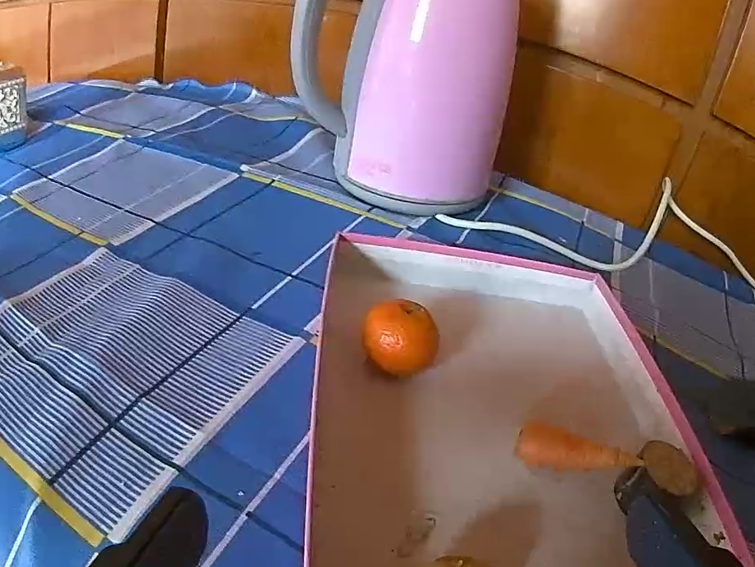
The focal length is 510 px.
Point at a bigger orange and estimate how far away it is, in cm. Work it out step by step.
Pixel: (399, 331)
Endpoints: (400, 299), (400, 376)
Span in pixels = 376 − 299 = 77 px
Physical span ≈ 3.8 cm
Distance from the camera = focal length × physical span ÷ span in pixels = 510 × 3.8 ÷ 77 = 25.2 cm
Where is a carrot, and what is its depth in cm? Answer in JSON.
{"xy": [540, 445], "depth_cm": 23.1}
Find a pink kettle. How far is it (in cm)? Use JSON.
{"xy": [430, 57], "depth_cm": 34.1}
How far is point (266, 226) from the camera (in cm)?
36.3
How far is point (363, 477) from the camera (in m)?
0.211
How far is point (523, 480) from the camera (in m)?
0.226
